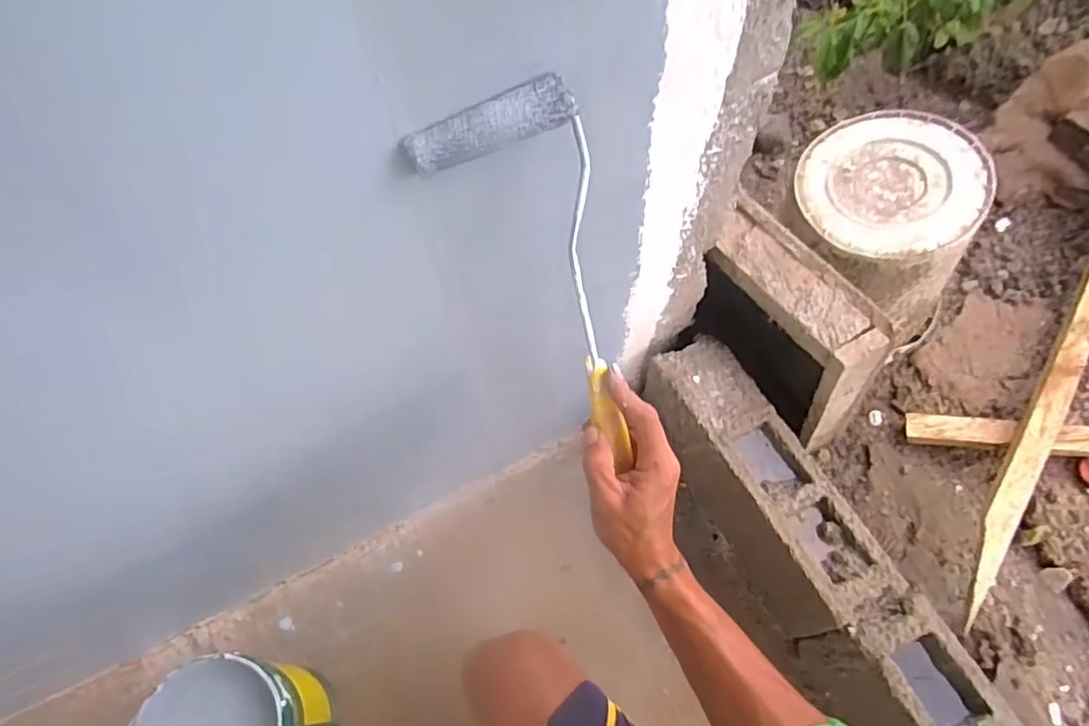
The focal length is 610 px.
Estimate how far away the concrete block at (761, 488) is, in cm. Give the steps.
Opposite edges: (662, 354), (854, 622)
Actual size ≈ 45.4 cm
Apparent size = sqrt((854 - 662)^2 + (622 - 354)^2) = 330 px
Depth = focal length * actual size / apparent size = 610 * 45.4 / 330 = 83.9 cm
